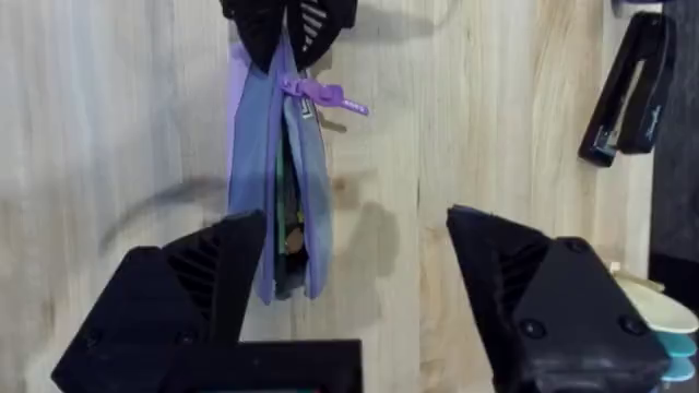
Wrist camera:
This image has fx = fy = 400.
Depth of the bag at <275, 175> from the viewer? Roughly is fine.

I'd estimate 30 centimeters.

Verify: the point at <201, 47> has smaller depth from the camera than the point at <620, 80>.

Yes

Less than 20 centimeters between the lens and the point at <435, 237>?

No

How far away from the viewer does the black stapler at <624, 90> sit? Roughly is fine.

45 centimeters, roughly.

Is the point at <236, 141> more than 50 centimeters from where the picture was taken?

No

